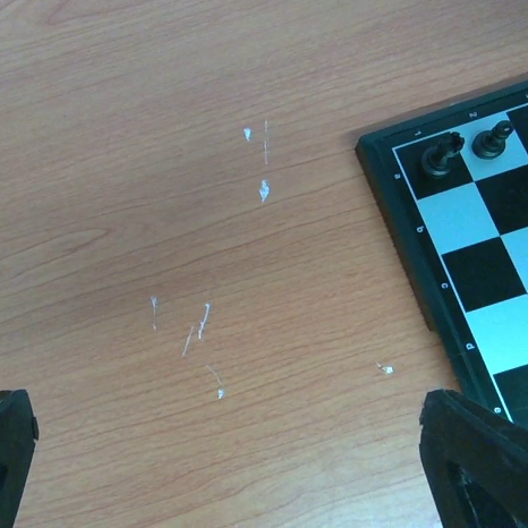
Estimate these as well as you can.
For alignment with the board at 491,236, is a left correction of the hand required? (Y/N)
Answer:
N
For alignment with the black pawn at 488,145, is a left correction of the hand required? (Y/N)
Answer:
N
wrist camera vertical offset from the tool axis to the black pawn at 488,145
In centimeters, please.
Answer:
2.9 up
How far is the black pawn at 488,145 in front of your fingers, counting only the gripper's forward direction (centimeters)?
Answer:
16.1
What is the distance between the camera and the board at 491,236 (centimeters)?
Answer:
22.7
